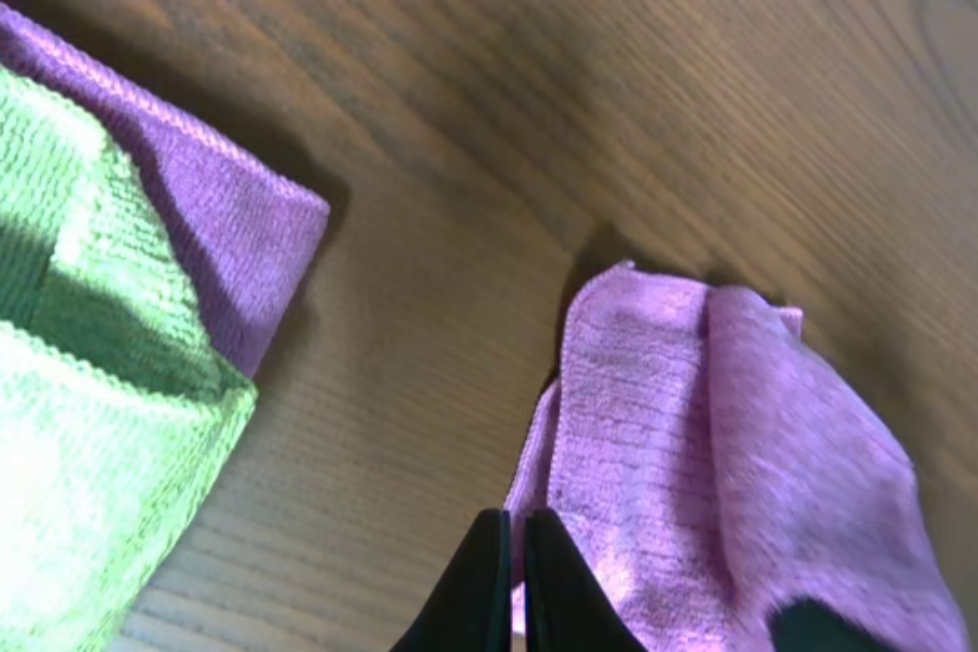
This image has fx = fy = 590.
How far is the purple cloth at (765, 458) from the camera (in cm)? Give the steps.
True span ~ 14.1 cm
Edges: (522, 458), (906, 458)
Apparent span = 906 - 522 = 384 px
Distance from the camera = focal length * true span / apparent span = 590 * 14.1 / 384 = 21.7 cm
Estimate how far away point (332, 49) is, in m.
0.20
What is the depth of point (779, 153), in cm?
28.6
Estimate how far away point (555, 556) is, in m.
0.07
